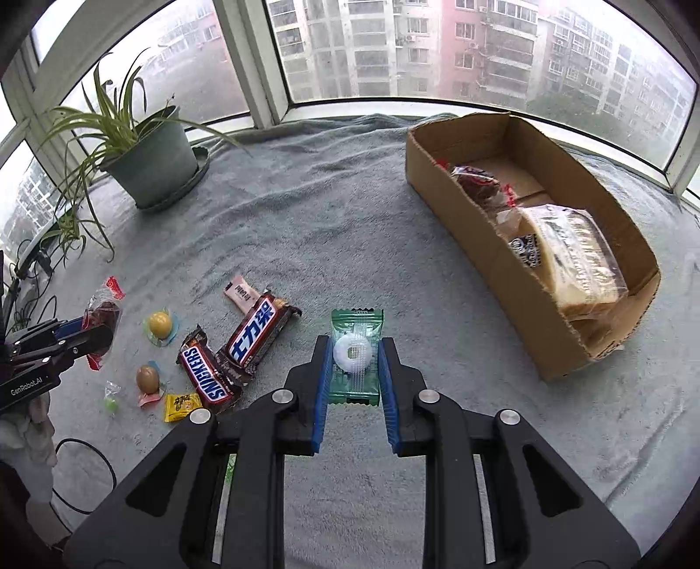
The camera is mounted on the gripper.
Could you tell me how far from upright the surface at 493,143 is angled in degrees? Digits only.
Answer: 11
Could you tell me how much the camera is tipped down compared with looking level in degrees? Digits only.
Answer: 60
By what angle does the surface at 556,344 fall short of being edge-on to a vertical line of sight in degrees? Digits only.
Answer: 3
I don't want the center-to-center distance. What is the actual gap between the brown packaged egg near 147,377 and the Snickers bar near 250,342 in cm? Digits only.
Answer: 7.3
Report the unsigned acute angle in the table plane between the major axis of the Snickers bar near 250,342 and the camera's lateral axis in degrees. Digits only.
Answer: 51
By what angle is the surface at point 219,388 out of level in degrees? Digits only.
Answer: 21
